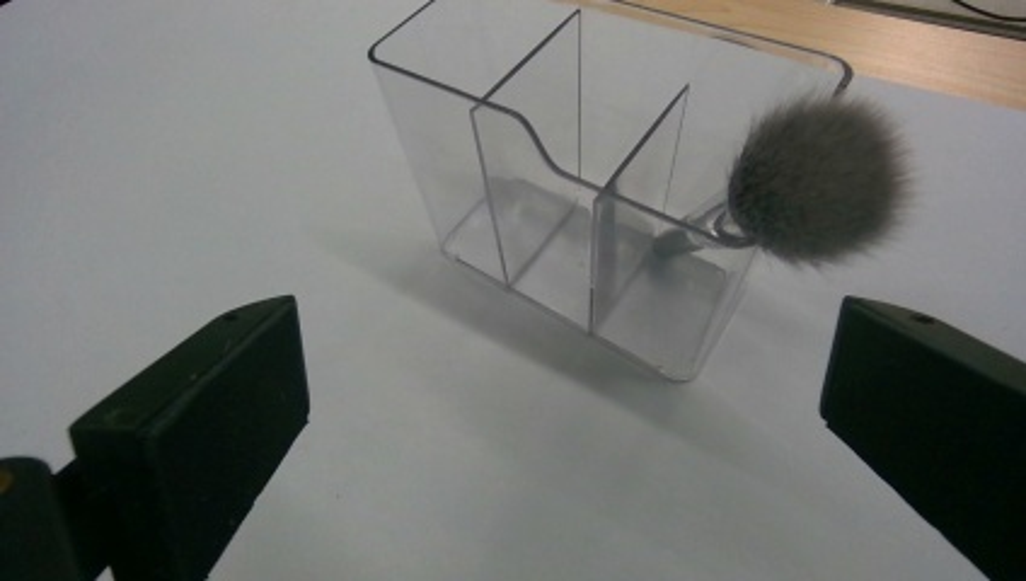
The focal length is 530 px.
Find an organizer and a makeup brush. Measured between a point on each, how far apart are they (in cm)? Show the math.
Organizer: at (574, 110), depth ~ 20.4 cm
Makeup brush: at (816, 194), depth ~ 8.3 cm
Offset across the image ~ 6.0 cm
Depth offset = 20.4 - 8.3 = 12.1 cm
Straight-line distance = sqrt(offset across the image**2 + depth offset**2) = sqrt(6.0**2 + 12.1**2) = 13.5 cm
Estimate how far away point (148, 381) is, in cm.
6.4
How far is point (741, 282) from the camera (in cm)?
14.4
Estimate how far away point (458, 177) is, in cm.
18.2
